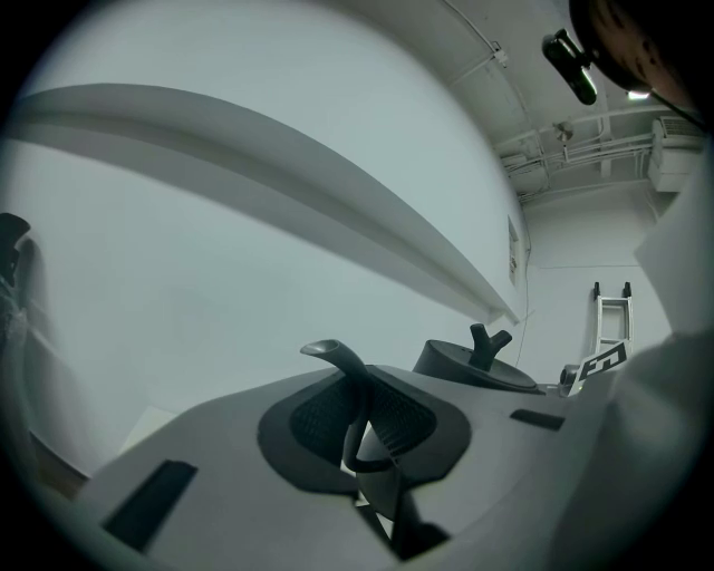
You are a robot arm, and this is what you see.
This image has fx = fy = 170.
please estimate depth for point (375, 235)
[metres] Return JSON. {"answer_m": 0.574}
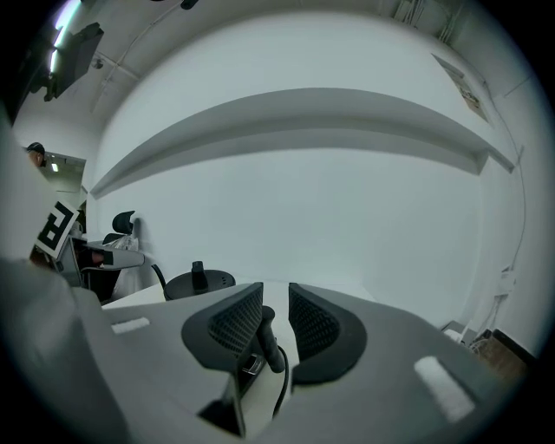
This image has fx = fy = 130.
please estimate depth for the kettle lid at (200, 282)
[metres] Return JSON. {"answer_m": 0.150}
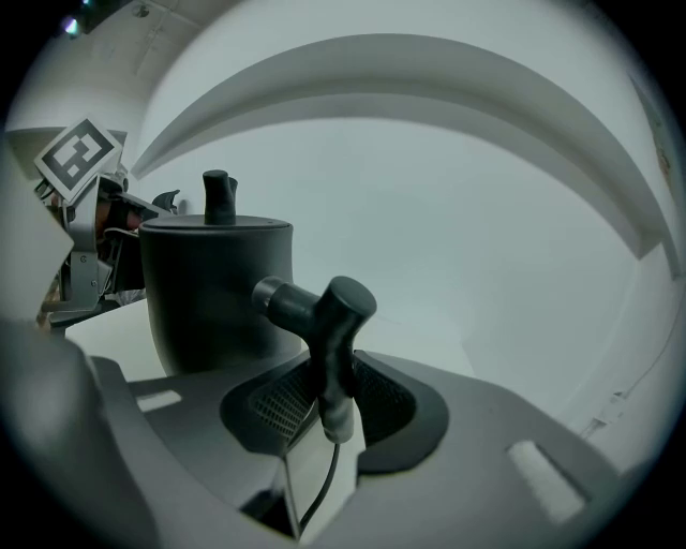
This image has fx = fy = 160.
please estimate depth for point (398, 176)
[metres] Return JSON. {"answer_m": 0.376}
